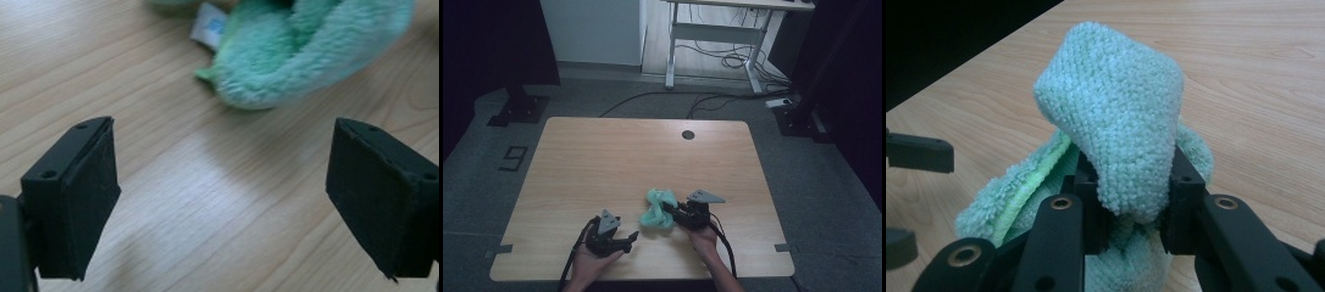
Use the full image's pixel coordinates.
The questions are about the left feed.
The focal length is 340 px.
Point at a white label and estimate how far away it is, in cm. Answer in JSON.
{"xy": [210, 22], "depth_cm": 19.4}
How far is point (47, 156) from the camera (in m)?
0.078
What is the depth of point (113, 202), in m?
0.102
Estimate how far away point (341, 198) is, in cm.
9.9
